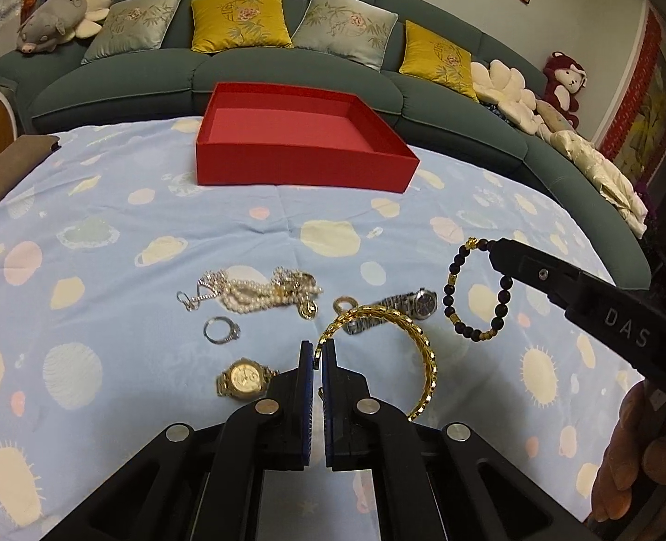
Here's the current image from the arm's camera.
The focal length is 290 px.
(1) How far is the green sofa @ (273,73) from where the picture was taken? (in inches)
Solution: 29.1 inches.
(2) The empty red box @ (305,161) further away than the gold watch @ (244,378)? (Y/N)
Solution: Y.
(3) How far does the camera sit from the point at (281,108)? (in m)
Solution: 0.425 meters.
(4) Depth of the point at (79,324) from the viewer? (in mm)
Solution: 140 millimeters.
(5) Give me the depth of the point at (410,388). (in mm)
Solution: 180 millimeters.
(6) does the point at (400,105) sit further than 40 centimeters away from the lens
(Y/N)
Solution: Y.
